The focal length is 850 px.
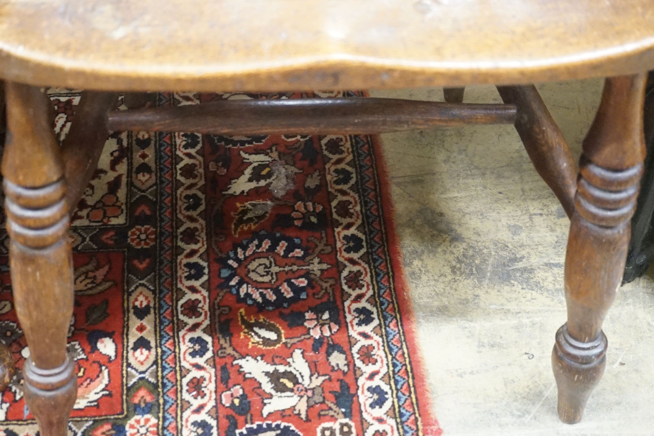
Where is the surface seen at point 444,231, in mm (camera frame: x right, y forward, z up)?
(178, 1280, -20)

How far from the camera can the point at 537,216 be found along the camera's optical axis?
131cm

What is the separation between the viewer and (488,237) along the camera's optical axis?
1.27m

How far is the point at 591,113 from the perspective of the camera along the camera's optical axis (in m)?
1.48

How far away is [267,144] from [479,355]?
1.69 ft

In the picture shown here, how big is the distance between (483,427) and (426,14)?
1.85 ft

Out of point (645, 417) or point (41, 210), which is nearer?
point (41, 210)

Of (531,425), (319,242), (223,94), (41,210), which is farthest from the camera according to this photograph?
(223,94)

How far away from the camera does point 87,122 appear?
0.90m

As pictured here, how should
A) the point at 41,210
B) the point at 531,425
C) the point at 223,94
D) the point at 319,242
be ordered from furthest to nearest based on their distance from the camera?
1. the point at 223,94
2. the point at 319,242
3. the point at 531,425
4. the point at 41,210

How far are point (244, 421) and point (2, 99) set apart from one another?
2.15 ft

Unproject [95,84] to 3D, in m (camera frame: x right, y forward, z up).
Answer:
(-0.18, 0.66, 0.10)

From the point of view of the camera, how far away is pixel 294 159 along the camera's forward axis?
1.38 meters

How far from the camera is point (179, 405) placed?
105 centimetres

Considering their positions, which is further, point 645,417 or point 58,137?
point 58,137

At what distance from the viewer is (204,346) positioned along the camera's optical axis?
112 centimetres

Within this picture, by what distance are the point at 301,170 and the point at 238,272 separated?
24 cm

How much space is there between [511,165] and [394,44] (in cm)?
77

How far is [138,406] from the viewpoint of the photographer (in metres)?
1.05

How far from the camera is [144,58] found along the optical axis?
0.65 m

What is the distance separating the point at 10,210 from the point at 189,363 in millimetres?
377

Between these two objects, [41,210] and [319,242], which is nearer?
[41,210]

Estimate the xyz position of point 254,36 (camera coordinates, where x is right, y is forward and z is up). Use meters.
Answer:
(-0.06, 0.66, 0.14)
